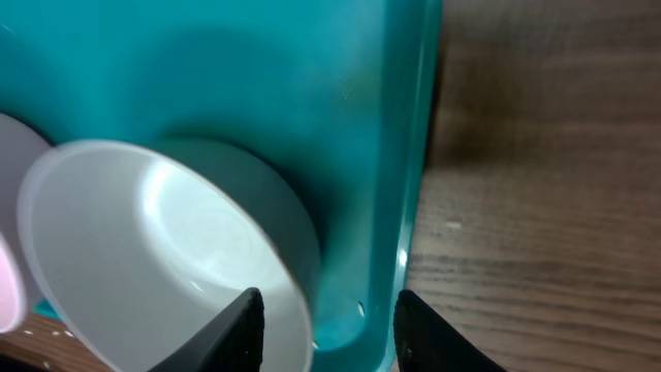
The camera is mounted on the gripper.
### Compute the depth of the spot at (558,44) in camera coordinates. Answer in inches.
3.9 in or so.

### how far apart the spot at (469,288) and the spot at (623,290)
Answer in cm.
Straight line: 5.2 cm.

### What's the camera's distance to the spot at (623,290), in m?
Estimated at 0.120 m.

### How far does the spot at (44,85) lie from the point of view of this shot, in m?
Estimated at 0.158 m.

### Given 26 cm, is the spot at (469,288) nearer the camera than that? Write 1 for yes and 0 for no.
1

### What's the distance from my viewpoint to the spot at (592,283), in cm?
It's roughly 12.2 cm from the lens.

